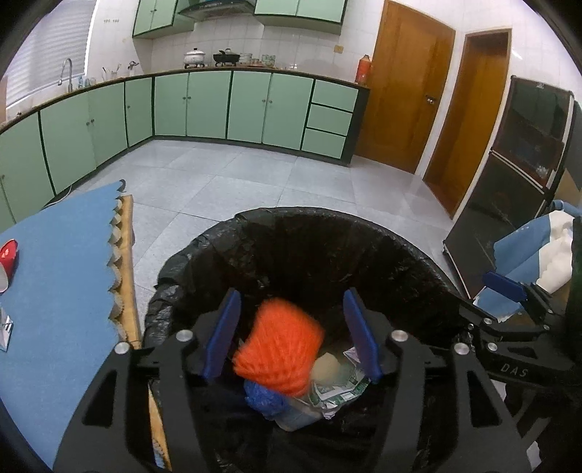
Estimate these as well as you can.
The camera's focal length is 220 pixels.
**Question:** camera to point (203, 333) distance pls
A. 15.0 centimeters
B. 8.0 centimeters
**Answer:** B. 8.0 centimeters

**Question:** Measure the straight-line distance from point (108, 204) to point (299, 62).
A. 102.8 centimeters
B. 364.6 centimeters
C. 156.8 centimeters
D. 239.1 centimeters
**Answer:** D. 239.1 centimeters

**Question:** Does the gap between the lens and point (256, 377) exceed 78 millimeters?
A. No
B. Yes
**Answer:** B. Yes

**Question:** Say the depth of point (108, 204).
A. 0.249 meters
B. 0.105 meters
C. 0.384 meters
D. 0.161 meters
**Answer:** A. 0.249 meters

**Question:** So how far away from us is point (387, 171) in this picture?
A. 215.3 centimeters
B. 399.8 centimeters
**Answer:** A. 215.3 centimeters

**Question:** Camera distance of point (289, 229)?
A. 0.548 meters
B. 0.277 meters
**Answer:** B. 0.277 meters

